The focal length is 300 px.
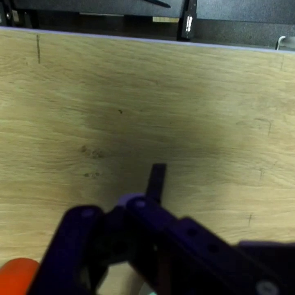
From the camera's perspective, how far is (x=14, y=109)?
1.048ft

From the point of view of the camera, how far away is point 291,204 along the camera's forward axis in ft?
1.180

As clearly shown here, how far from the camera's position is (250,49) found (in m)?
0.294

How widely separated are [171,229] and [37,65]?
259 mm

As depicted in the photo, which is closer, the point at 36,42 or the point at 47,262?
the point at 47,262

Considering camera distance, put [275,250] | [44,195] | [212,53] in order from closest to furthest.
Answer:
[275,250], [212,53], [44,195]

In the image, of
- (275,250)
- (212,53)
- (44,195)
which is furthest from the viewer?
(44,195)

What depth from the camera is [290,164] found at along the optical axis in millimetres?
339

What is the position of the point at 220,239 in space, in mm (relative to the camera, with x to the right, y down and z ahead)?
(22, 27, 88)

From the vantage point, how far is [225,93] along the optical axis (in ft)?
1.014

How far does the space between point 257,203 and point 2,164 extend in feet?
0.963

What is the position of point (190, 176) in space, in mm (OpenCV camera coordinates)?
(51, 34, 346)

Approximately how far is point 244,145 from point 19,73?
0.795 ft

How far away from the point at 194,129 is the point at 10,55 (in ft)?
0.629

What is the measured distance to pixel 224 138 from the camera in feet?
1.077

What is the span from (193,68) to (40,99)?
155 millimetres

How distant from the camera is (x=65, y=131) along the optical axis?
12.89 inches

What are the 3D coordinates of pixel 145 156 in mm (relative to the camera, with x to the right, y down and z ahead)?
(-1, 10, 337)

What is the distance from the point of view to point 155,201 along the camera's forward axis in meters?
0.122

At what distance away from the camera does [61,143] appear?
1.091 feet

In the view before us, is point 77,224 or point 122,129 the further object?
point 122,129

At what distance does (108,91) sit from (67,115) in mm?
49
